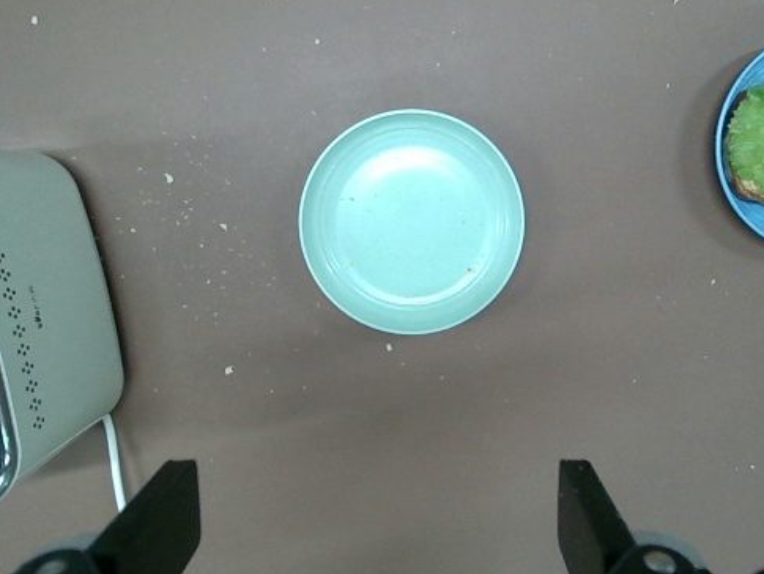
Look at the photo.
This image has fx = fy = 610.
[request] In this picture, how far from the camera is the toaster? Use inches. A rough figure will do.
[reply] The toaster sits about 16 inches away.
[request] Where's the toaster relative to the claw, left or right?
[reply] The answer is left.
